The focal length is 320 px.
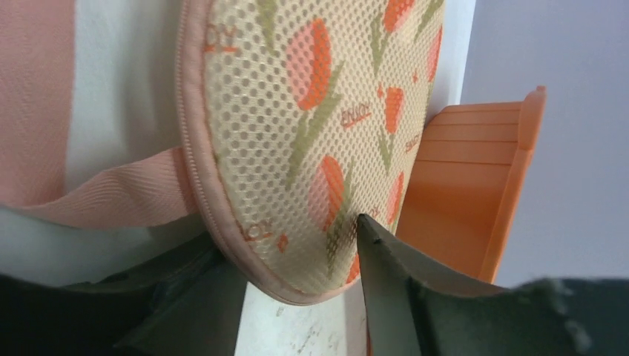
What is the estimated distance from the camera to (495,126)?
29.9 centimetres

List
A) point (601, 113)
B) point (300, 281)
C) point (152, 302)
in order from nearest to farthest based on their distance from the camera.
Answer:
1. point (152, 302)
2. point (300, 281)
3. point (601, 113)

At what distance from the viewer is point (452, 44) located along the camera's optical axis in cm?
40.7

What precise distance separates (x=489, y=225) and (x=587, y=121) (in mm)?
378

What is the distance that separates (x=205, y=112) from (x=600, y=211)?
25.44 inches

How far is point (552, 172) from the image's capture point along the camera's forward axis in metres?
0.52

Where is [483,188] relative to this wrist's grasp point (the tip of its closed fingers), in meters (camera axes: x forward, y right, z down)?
(0.093, 0.135, -0.012)

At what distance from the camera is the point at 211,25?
0.08m

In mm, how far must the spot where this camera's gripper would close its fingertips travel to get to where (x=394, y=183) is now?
55

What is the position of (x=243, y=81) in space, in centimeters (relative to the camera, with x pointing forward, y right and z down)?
(8.7, -1.9, -2.7)

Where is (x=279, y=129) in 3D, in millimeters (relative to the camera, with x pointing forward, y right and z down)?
(99, -10, -16)

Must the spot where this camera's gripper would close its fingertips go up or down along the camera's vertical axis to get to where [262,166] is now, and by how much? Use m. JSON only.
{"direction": "up", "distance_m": 0.022}

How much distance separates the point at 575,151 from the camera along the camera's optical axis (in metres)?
0.49

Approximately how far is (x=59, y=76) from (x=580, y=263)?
738 millimetres

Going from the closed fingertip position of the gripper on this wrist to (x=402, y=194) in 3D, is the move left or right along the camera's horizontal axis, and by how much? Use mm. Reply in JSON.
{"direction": "right", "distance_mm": 57}

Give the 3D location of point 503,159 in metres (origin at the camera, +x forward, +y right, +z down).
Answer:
(0.254, 0.152, -0.018)

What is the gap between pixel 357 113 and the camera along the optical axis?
130mm

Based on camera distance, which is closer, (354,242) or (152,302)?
(152,302)

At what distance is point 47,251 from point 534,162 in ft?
2.04

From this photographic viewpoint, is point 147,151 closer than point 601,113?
Yes

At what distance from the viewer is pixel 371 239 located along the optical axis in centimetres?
11.0

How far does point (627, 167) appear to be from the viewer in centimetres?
45.9

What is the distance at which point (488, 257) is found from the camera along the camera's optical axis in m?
0.22

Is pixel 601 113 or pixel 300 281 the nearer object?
pixel 300 281

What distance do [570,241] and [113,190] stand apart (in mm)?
691

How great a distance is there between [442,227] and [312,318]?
0.421ft

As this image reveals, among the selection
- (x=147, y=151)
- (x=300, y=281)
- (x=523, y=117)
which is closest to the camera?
(x=147, y=151)
